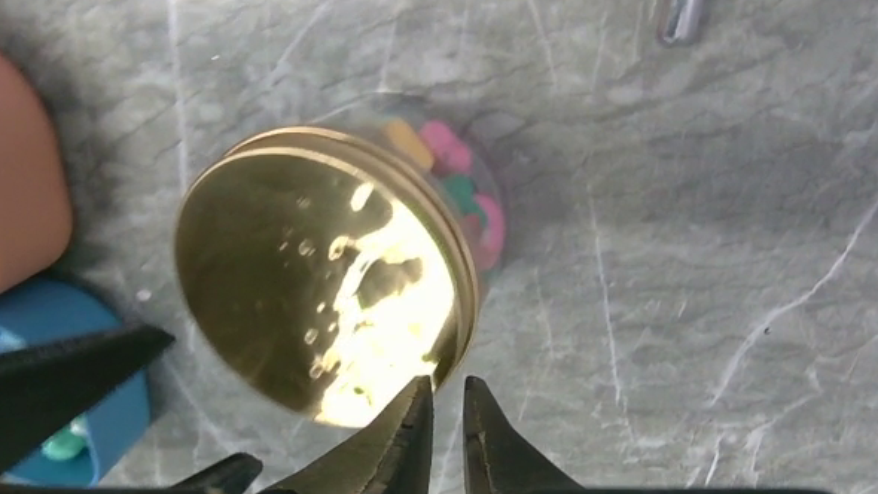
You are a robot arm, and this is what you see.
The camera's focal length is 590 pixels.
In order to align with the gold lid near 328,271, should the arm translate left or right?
Left
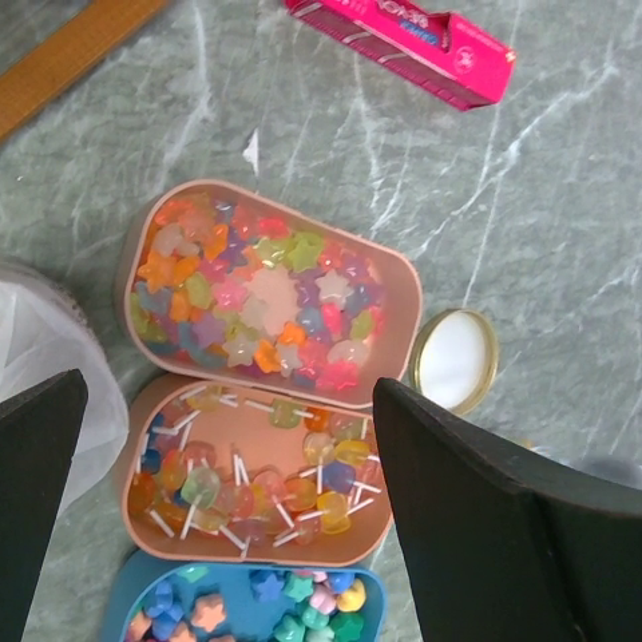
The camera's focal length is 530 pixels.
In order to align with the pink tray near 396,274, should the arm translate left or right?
Right
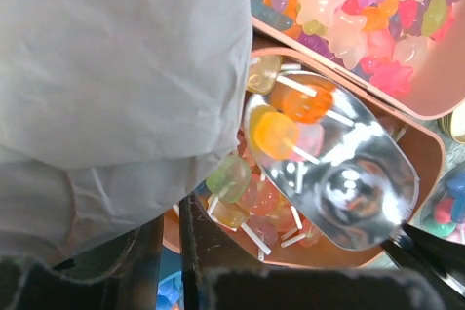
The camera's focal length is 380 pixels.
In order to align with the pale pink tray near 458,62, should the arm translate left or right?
Right
